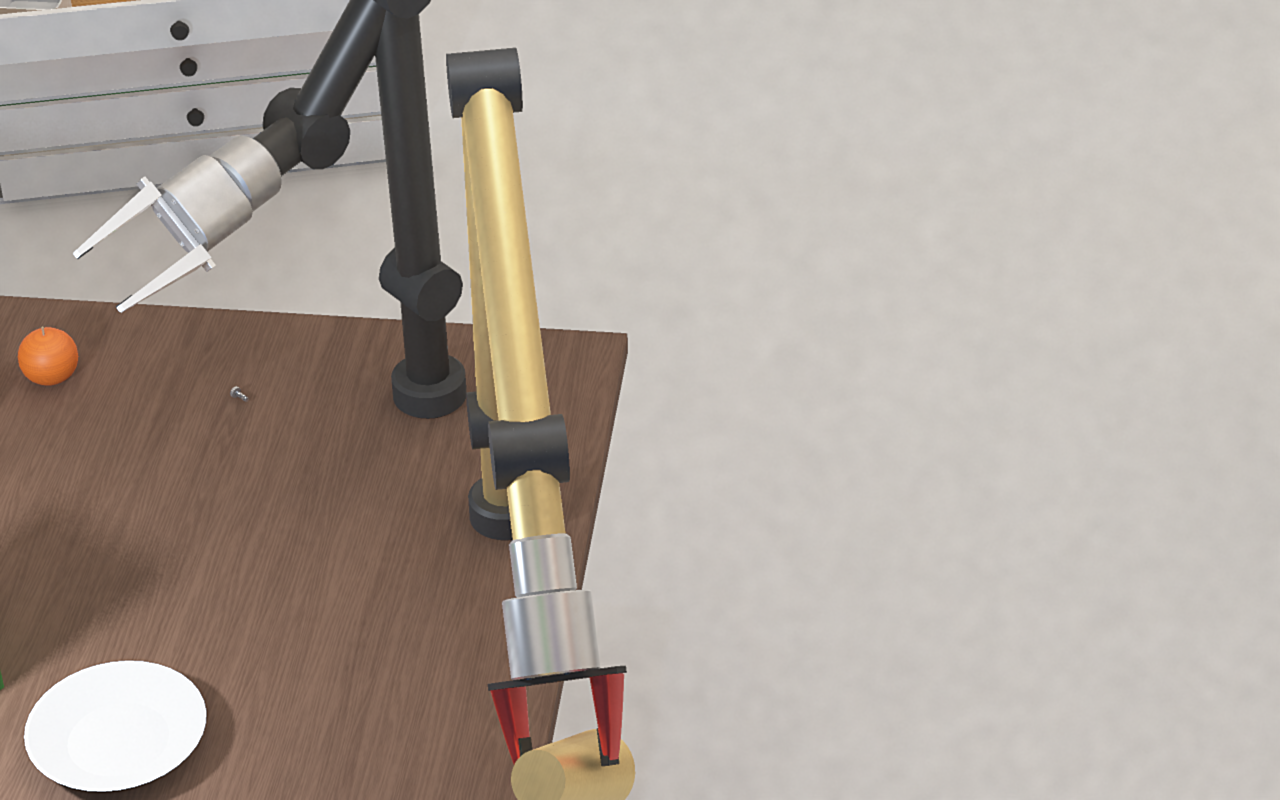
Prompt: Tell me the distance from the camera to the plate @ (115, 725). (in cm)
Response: 246

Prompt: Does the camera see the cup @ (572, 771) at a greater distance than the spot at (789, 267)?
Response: no

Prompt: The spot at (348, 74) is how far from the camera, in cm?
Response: 255

